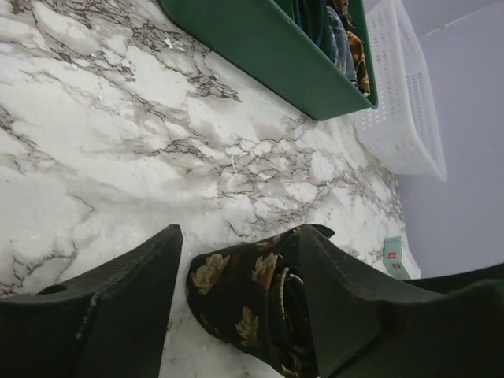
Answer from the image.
Of the green tray at [253, 33] and the fabric at [246, 287], the fingers are closer to the fabric.
Horizontally, the white perforated basket at [399, 131] is offset from the gripper to the right.
